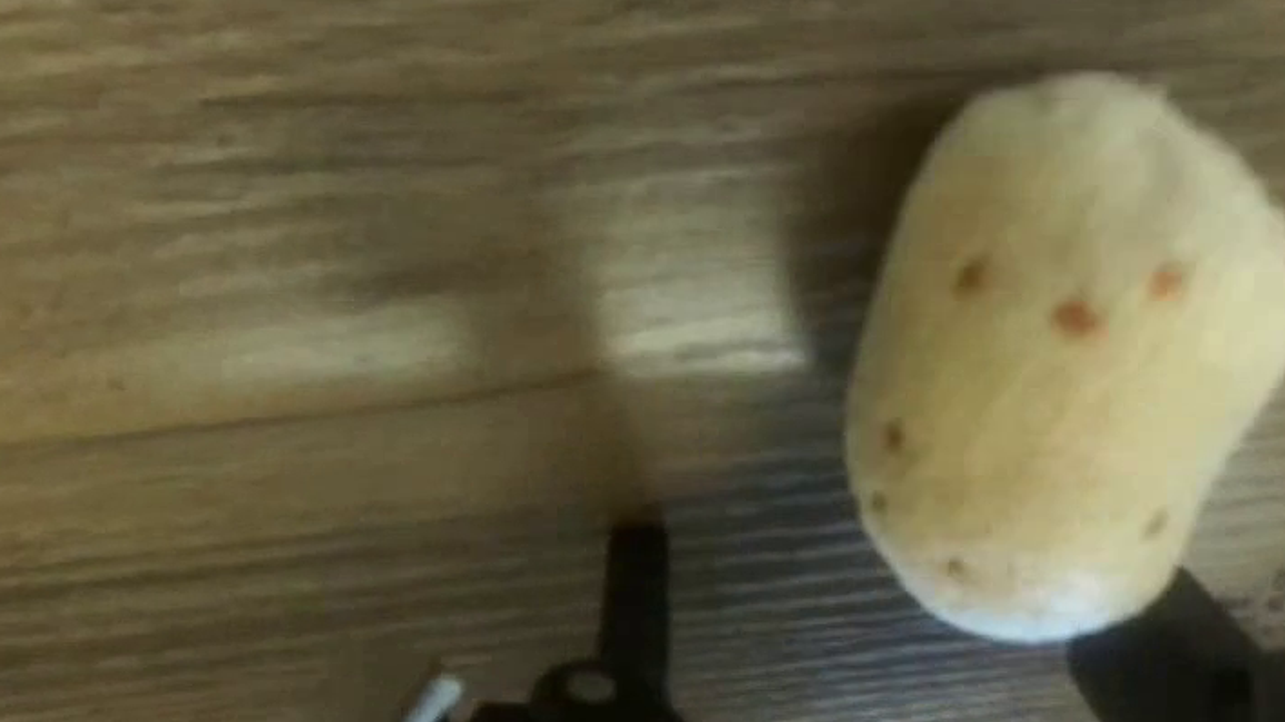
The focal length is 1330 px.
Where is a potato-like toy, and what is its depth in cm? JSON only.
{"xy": [1077, 370], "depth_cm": 11.8}
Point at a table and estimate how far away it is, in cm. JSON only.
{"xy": [57, 245], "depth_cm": 12.7}
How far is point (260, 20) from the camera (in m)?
0.115
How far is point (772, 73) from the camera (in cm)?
12.5
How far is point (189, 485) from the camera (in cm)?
14.7
